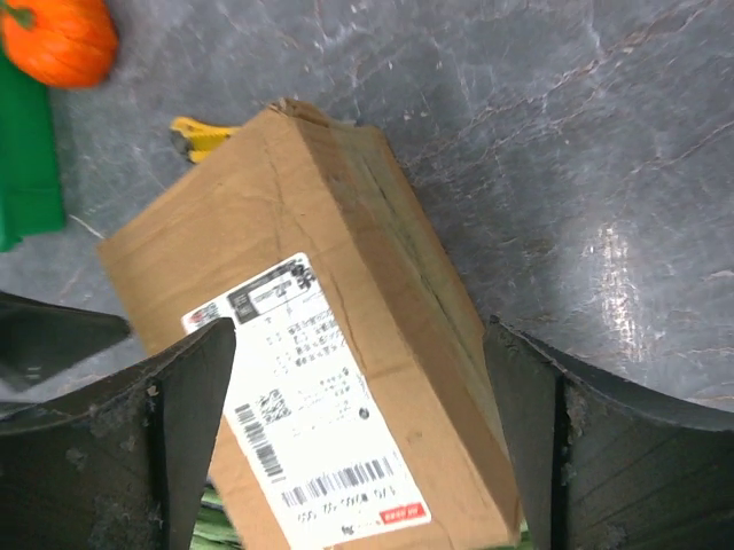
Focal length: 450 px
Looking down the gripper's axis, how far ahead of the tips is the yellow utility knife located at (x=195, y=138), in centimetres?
20.9 centimetres

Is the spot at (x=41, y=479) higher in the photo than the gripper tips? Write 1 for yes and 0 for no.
0

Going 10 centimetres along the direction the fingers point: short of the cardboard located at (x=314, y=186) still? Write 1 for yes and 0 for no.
0

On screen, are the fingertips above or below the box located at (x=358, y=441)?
Above

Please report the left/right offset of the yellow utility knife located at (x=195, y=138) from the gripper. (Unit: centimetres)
Left by 12.0 centimetres

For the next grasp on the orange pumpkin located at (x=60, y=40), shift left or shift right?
Left

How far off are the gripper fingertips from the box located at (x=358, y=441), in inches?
2.8 inches

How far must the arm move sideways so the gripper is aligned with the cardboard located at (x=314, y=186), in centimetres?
Left by 1.7 centimetres

